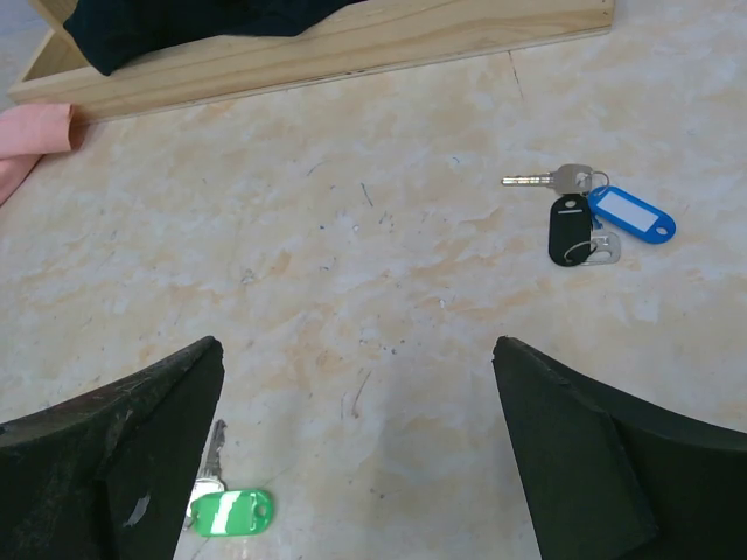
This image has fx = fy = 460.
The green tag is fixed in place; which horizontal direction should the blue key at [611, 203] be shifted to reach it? Left.
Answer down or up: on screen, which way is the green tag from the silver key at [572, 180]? Down.
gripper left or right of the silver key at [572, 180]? Left.
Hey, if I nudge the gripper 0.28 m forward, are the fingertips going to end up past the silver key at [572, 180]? Yes.
